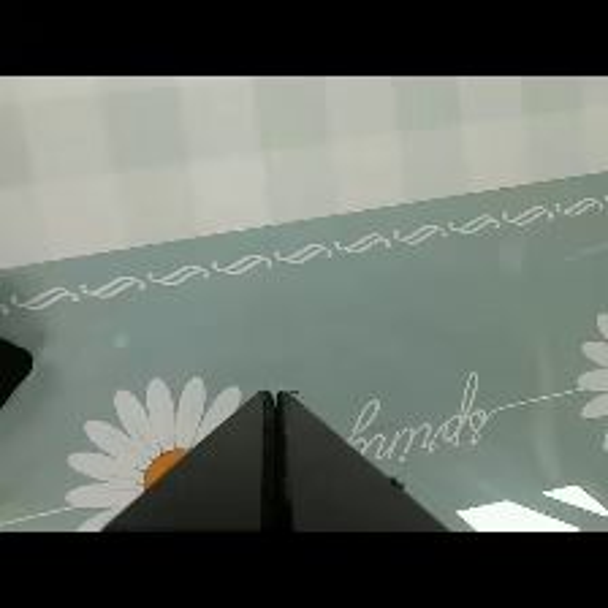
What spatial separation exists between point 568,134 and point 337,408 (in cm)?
21.0

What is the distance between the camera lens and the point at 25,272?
327 millimetres

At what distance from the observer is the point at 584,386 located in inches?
16.07

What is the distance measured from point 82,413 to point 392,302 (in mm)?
180

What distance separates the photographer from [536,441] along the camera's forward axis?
0.41 m

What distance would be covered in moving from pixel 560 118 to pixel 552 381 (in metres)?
0.16

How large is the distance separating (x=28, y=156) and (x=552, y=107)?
0.29 metres

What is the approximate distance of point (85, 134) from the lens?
325 millimetres

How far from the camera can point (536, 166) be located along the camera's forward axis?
381 millimetres

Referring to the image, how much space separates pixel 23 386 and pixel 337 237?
0.18m

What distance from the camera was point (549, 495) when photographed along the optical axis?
41.2cm

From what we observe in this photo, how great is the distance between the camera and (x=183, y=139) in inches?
13.22

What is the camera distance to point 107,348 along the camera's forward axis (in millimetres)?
341

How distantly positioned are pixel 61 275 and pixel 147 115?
9.3 centimetres

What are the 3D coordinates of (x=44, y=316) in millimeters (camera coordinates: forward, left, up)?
(332, 121, -1)

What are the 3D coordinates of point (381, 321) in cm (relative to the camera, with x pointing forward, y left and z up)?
(37.3, -5.6, -0.4)

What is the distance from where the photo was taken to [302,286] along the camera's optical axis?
360 millimetres

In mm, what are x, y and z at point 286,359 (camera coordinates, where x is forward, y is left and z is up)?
(363, -2, -25)
